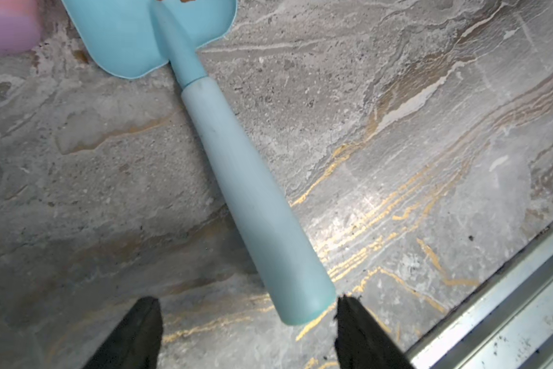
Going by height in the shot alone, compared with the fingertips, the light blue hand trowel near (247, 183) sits higher.
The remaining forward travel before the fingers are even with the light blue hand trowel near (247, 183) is 5 centimetres.
